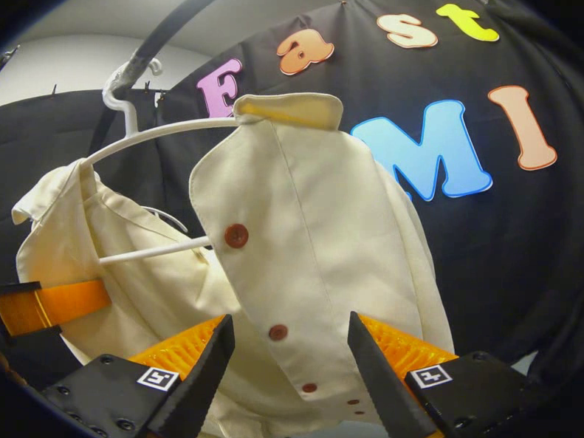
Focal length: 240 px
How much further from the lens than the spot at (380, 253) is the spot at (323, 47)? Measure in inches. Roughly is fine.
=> ~19 inches.
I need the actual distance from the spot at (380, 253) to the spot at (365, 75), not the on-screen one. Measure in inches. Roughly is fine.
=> ~29 inches.
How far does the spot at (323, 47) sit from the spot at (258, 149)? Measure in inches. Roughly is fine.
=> ~33 inches.
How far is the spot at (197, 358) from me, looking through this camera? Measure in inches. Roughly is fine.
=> ~3 inches.
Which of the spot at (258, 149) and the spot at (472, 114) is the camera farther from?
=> The spot at (472, 114).
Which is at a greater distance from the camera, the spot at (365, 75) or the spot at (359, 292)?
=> The spot at (365, 75).
